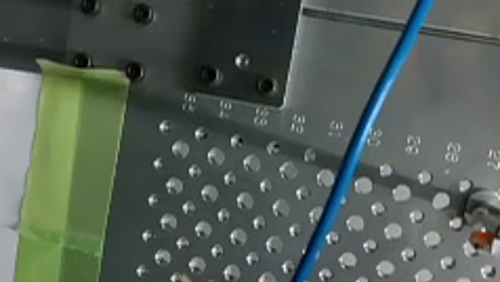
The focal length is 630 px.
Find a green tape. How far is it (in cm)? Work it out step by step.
Position in the image: (82, 97)
Edges: (17, 262), (98, 273)
Apparent size = √((98 − 17)² + (273 − 262)²) = 82 px
True size ≈ 4.9 cm
Distance from the camera = focal length × true size ÷ apparent size = 630 × 4.9 ÷ 82 = 37.6 cm
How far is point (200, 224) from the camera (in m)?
0.342
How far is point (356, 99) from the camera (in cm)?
32.2
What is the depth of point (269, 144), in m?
0.331
